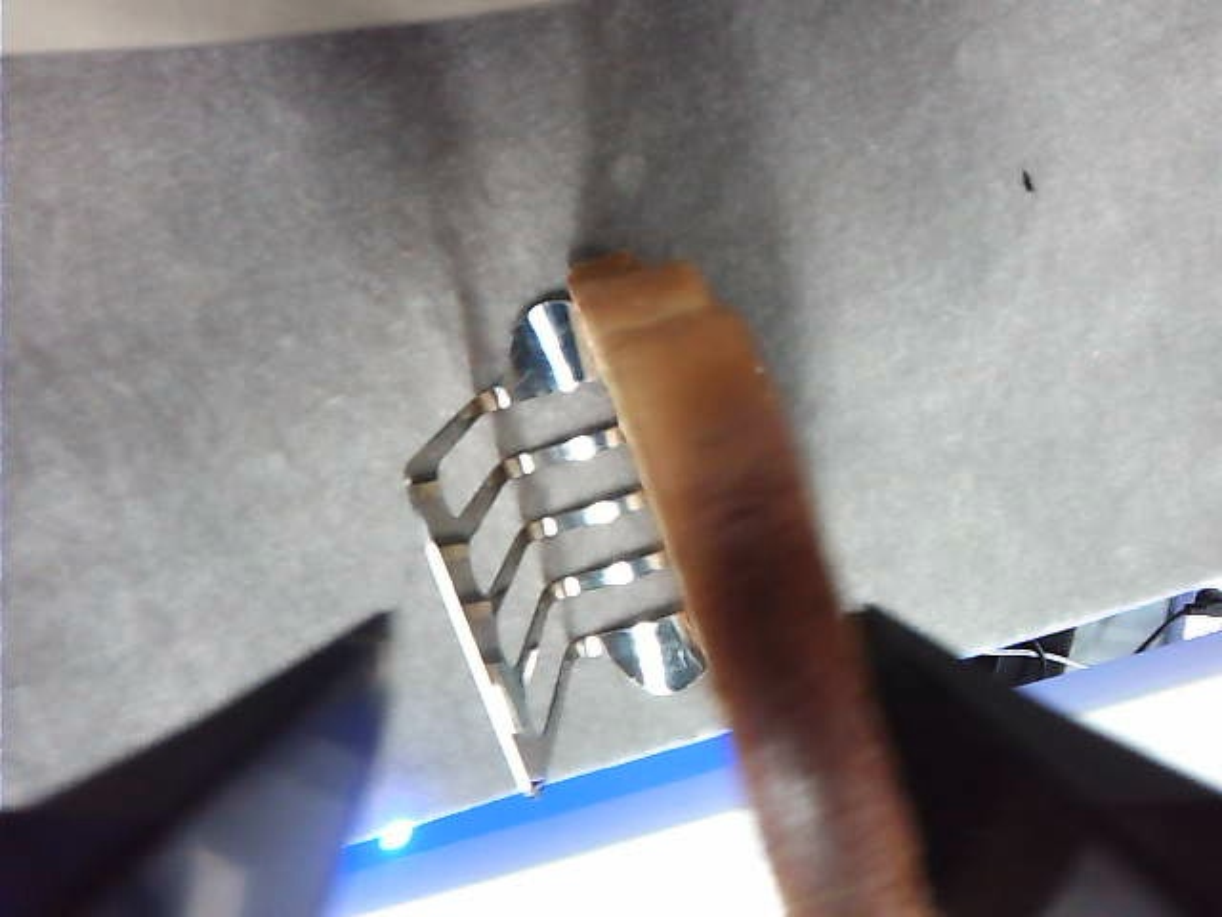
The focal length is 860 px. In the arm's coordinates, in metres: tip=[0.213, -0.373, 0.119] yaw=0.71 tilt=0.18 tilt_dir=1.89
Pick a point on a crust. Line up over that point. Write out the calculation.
Crust: pixel (707, 478)
Going straight down, the gripper lands at: (597, 484)
Offset right in the picture ~ 0.008 m
Offset up in the picture ~ 0.030 m
Picture right, in the arm's axes = (cos(yaw), sin(yaw)) = (cos(0.71), sin(0.71)) = (0.758, 0.652)
Picture up, in the arm's axes = (-sin(yaw), cos(yaw)) = (-0.652, 0.758)
Move = offset right * picture right + offset up * picture up = 0.008 * (0.758, 0.652) + 0.030 * (-0.652, 0.758) = (-0.013, 0.028) m
New position = tip + move = (0.213, -0.373) + (-0.013, 0.028) = (0.200, -0.345) m
Distance to move = sqrt((-0.013)**2 + 0.028**2) = 0.031 m
Lined up to begin with (within 0.02 m)? 0.031 >= 0.02, so no
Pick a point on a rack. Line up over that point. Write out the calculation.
Rack: pixel (611, 574)
Going straight down, the gripper lands at: (597, 484)
Offset right in the picture ~ 0.004 m
Offset up in the picture ~ -0.026 m
Picture right, in the arm's axes = (cos(yaw), sin(yaw)) = (cos(0.71), sin(0.71)) = (0.758, 0.652)
Picture up, in the arm's axes = (-sin(yaw), cos(yaw)) = (-0.652, 0.758)
Move = offset right * picture right + offset up * picture up = 0.004 * (0.758, 0.652) + (-0.026) * (-0.652, 0.758) = (0.020, -0.017) m
New position = tip + move = (0.213, -0.373) + (0.020, -0.017) = (0.233, -0.390) m
Distance to move = sqrt(0.020**2 + (-0.017)**2) = 0.026 m
Lined up to begin with (within 0.02 m)? 0.026 >= 0.02, so no
